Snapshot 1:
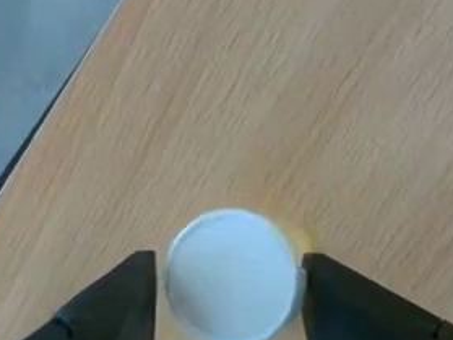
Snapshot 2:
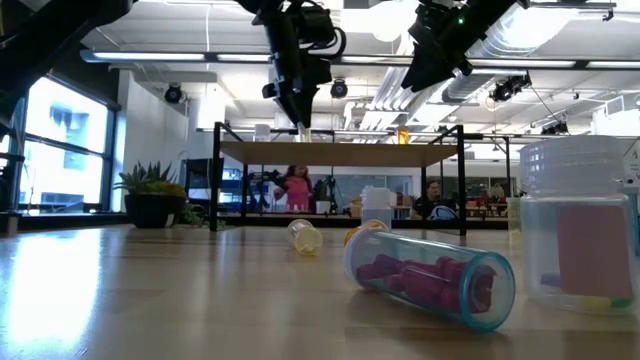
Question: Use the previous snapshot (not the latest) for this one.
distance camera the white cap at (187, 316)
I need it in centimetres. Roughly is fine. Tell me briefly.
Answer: 10 cm from the camera.

